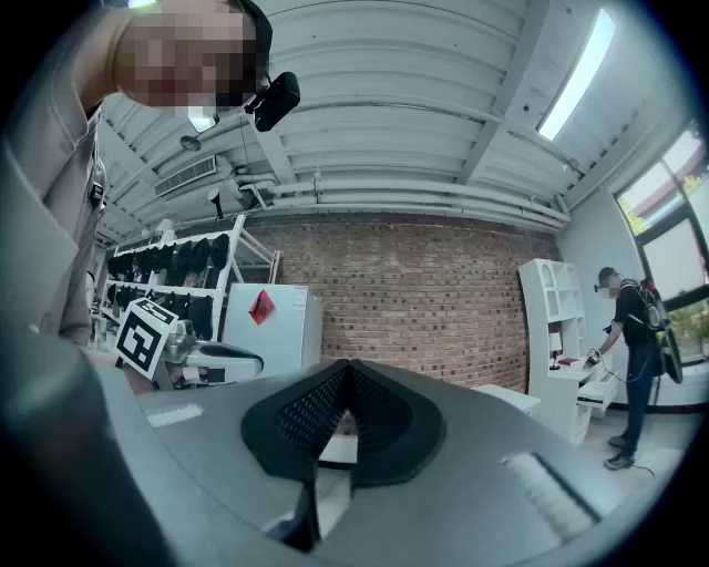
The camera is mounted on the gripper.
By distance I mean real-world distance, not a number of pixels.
[INFO] point-to-point distance pixel (255, 205)–pixel (329, 347): 169 centimetres
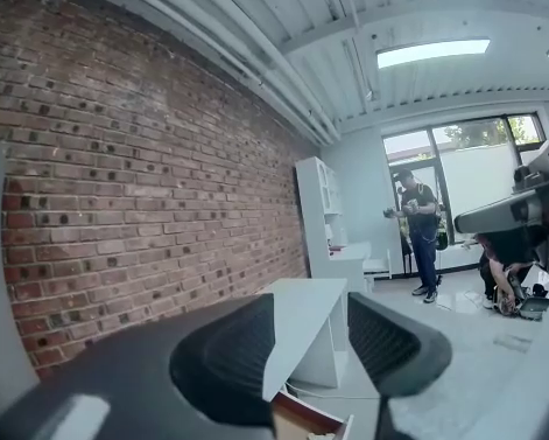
[INFO] point-to-point distance pixel (449, 273)–pixel (264, 147): 314 centimetres
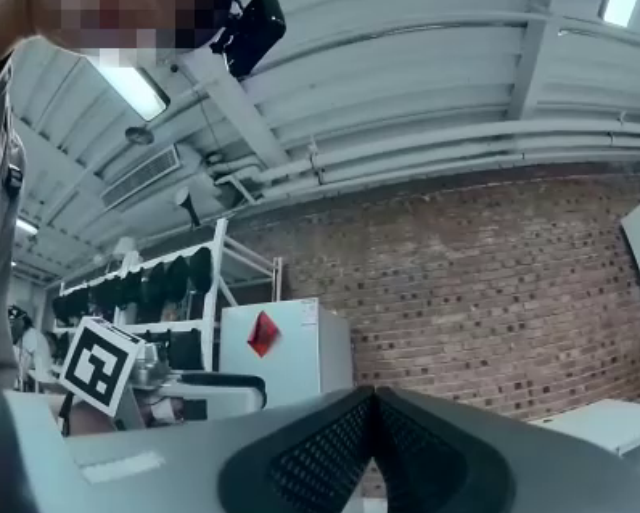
[INFO] point-to-point distance pixel (283, 258)–pixel (444, 349): 132 centimetres
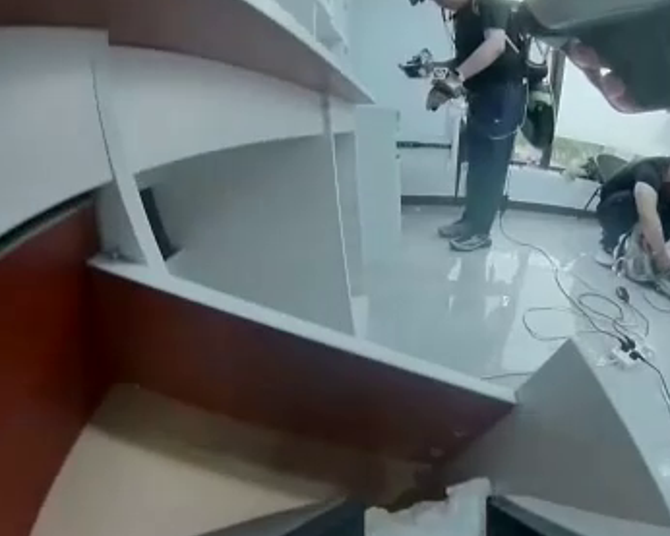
[INFO] point-to-point distance pixel (473, 451)–pixel (558, 473): 8 centimetres
